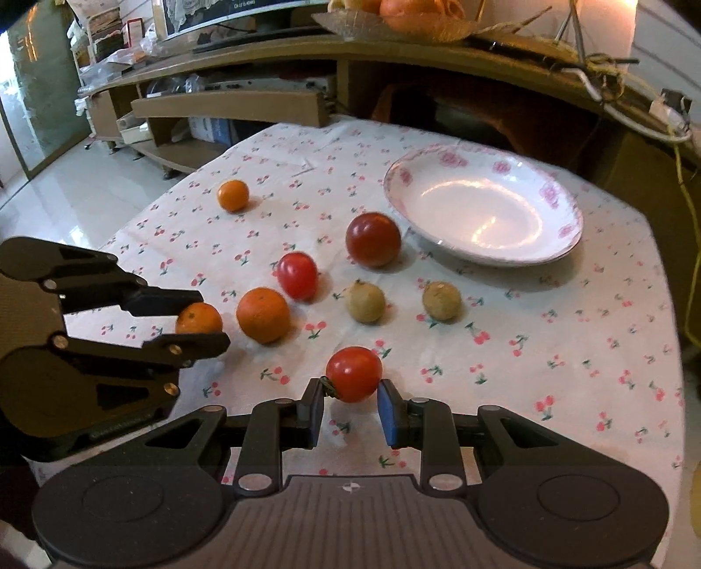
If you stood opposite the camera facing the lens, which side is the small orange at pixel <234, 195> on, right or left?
right

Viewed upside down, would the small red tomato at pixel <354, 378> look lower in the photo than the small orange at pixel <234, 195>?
no

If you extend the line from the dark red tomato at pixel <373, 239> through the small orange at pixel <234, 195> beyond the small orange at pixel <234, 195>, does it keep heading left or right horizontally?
left

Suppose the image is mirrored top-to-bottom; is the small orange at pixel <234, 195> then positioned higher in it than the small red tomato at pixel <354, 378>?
no

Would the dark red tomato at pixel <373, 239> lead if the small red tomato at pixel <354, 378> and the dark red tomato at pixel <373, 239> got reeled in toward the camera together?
no

